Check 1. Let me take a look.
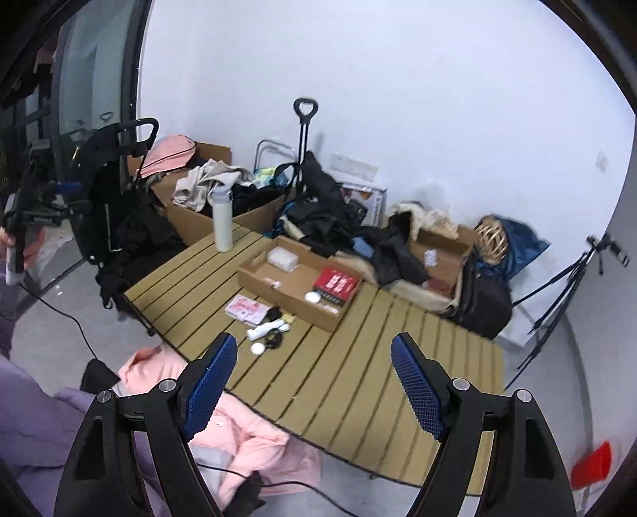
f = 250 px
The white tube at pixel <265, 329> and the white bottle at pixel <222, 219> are 38.1 cm apart.
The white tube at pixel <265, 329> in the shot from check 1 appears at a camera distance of 56.9 cm.
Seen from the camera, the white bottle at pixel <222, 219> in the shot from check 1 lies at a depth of 72.5 cm.
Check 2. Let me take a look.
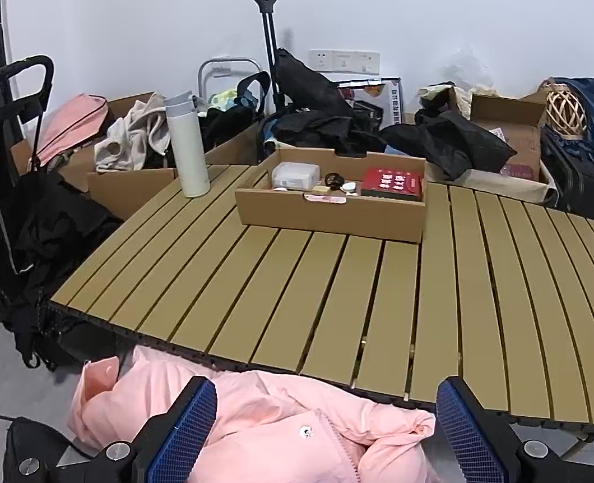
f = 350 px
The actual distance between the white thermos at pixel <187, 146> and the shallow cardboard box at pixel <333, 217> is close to 34.0 cm.
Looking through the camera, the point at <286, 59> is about 97.8 cm away.
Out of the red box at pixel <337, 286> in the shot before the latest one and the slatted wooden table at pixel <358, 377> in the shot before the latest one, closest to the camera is the slatted wooden table.
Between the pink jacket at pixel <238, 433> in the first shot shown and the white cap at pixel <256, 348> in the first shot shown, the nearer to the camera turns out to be the pink jacket.
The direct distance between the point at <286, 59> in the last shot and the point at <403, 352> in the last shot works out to 94.3 cm.
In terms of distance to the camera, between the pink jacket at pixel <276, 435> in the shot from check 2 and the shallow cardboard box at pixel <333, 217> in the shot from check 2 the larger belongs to the shallow cardboard box.
